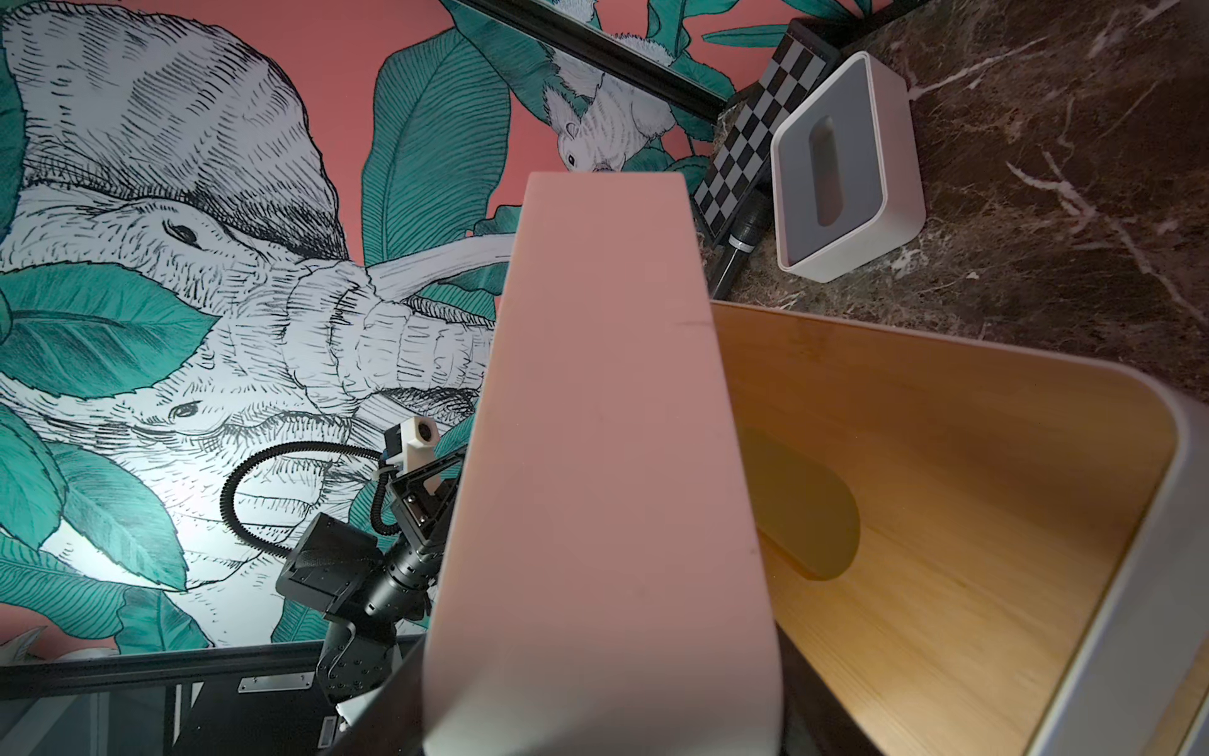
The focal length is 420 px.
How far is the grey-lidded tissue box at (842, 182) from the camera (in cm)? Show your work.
Physical size ~ 19.0 cm
Edges: (827, 79), (856, 267)
Apparent size = sqrt((856 - 827)**2 + (267 - 79)**2) = 190 px
Depth = focal length * physical size / apparent size = 420 * 19.0 / 190 = 42.0 cm
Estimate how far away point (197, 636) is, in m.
0.658
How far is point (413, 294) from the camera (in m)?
0.662
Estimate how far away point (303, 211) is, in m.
0.585
